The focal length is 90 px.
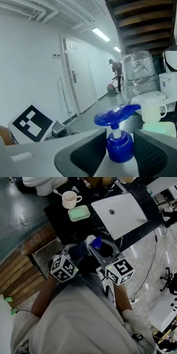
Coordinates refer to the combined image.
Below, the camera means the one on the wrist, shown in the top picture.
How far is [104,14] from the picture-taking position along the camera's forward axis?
1759 mm

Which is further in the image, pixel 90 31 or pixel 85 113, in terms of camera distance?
pixel 90 31

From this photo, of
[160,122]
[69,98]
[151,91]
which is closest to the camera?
[160,122]

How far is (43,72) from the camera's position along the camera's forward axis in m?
1.71

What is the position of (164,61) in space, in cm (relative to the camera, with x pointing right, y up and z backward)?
(118.5, 45.7, -101.5)

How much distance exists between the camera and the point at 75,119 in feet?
6.86

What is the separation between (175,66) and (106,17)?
7.009ft

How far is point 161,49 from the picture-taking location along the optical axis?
1.60 metres

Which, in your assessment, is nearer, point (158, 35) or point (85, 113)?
point (158, 35)

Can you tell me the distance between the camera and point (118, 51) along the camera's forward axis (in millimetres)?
4137

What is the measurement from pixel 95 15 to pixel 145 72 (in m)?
1.98

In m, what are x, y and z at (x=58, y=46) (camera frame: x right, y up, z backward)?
(-0.752, 0.936, -2.030)

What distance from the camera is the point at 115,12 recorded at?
1.28 meters

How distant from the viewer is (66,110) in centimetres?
198.7

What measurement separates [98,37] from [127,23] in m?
2.08

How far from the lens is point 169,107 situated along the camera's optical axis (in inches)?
30.46

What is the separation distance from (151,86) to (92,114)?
1.47 metres
